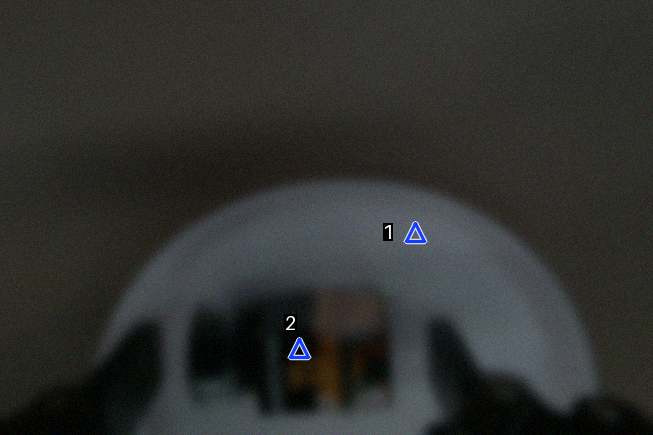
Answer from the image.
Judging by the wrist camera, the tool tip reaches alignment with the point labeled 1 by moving up.
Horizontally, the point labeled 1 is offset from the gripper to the right.
